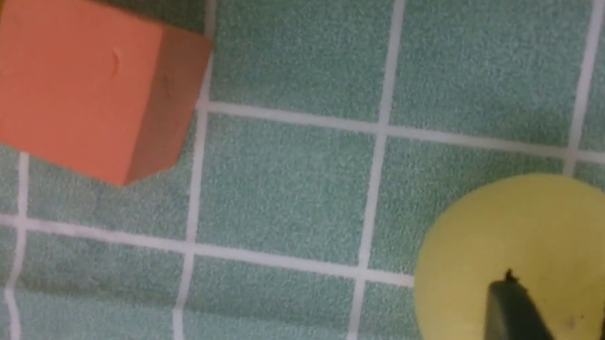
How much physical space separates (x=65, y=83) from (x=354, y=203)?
0.07 meters

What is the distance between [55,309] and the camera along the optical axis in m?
0.18

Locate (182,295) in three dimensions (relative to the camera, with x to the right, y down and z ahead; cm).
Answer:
(-3.4, 3.6, 17.4)

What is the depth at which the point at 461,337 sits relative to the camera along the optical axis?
0.13 meters

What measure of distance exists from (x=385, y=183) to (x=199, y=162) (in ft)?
0.17

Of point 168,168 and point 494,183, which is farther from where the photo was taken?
point 168,168

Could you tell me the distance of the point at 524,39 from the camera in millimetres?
147

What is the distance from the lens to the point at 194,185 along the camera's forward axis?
170 mm

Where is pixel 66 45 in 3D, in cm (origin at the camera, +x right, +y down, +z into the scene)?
(-5.0, -2.6, 13.2)

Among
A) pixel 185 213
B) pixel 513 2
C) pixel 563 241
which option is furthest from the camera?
pixel 185 213

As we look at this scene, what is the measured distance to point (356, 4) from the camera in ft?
0.51

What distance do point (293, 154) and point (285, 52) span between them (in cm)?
2.7

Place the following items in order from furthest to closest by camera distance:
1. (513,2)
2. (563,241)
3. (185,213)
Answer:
(185,213) > (513,2) > (563,241)

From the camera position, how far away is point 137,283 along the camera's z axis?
177mm

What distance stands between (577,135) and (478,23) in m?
0.04

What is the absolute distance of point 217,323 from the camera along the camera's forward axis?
172mm

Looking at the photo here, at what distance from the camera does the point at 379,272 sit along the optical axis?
16.0 centimetres

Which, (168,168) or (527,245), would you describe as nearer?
(527,245)

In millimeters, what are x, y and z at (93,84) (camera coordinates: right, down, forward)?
(-44, -18, 132)

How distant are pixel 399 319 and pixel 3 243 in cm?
12.0

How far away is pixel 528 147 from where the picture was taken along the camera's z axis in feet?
0.49

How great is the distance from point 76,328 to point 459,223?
0.389 feet

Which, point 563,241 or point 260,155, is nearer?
point 563,241
